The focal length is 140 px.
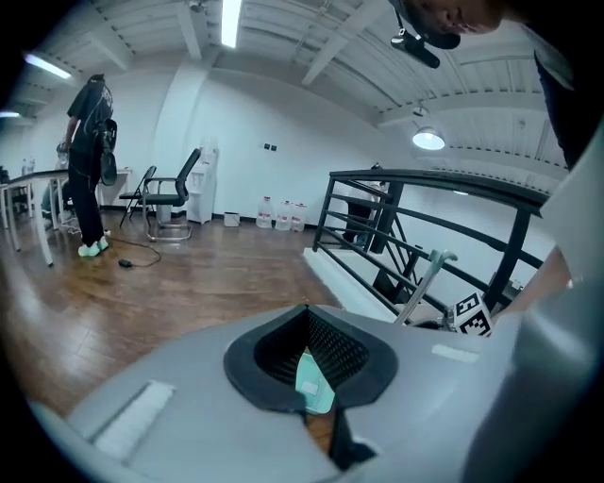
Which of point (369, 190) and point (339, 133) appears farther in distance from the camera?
point (339, 133)

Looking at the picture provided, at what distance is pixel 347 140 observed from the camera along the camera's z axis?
2196mm

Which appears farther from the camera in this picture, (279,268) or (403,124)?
(403,124)

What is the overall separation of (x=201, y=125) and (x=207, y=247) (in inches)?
69.77

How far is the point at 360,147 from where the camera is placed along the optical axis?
7.577ft

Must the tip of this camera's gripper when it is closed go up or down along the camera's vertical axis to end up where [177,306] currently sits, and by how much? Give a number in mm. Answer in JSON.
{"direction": "down", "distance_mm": 302}

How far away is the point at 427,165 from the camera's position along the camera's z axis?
296.5cm

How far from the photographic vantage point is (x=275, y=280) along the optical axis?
1056 millimetres

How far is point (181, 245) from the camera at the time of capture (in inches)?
43.64

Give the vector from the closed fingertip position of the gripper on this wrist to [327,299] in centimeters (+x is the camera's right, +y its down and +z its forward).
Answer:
(17.1, 37.7, 87.9)

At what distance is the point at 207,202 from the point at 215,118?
1234 millimetres

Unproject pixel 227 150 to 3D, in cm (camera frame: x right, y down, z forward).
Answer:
(-108.5, -130.0, 172.9)

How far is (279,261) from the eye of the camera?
4.397 ft

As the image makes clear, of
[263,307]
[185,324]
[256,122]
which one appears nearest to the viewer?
[185,324]

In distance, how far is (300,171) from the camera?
2.198 m

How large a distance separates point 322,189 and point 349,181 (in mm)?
1205

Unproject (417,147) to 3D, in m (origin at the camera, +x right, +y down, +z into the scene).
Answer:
(2.828, -2.304, 2.615)

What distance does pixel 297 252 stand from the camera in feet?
5.373

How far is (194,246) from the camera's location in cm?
117.1

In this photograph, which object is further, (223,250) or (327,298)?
(223,250)

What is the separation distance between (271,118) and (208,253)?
6.788ft

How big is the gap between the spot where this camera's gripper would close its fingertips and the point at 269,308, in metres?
0.797

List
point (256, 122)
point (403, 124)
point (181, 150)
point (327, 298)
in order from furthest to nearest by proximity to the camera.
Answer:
point (403, 124), point (256, 122), point (181, 150), point (327, 298)

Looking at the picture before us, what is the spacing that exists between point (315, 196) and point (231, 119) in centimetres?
179.7

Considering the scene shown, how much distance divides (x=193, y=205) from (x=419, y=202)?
15.298 ft

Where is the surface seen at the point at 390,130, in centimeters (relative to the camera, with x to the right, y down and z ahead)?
(181.2, -229.5, 228.2)

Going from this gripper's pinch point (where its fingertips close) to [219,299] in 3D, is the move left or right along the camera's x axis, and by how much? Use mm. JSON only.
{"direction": "left", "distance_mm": 502}
